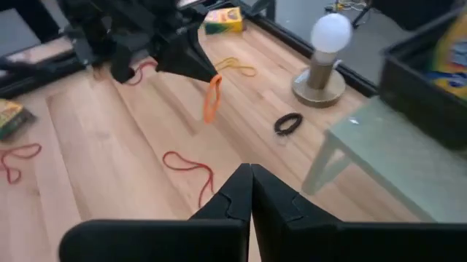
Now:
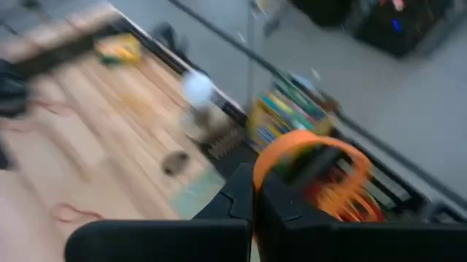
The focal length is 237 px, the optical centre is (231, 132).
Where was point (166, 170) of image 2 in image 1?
[278, 131]
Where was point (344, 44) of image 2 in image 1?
hidden
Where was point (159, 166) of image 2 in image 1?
[270, 126]
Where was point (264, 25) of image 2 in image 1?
hidden
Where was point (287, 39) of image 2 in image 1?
[367, 42]
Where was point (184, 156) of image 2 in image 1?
[298, 118]
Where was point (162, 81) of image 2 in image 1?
[266, 48]
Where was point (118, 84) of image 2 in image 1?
[221, 50]
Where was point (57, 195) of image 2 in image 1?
[165, 143]
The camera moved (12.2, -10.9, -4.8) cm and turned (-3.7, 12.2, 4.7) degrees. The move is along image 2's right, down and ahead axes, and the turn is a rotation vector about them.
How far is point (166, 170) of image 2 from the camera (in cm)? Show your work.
In image 1: (278, 131)
Lens distortion: small
With the camera's turn undone = (278, 131) rotated by (3.7, -12.2, -4.7) degrees = (226, 114)
Shift in x = 226 - 166 = 60 px
Pixels from centre = 226 - 231 = -5 px
Depth = (focal length · move right - pixels from centre · move ahead) / shift = (237 · 12.2 - (-5) · (-4.8)) / 60 = (2891.4 - 24) / 60 = 2867.4 / 60 = 47.8 cm
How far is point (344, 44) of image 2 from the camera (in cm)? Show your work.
In image 1: hidden, so can't triangulate
Depth by eye ≈ 209.3 cm
